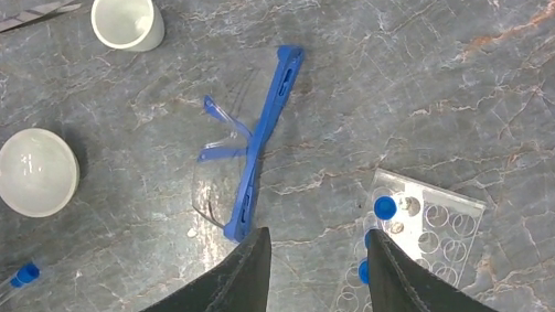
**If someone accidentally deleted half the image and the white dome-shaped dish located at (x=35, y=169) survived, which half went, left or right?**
right

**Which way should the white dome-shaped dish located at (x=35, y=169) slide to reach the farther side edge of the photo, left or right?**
right

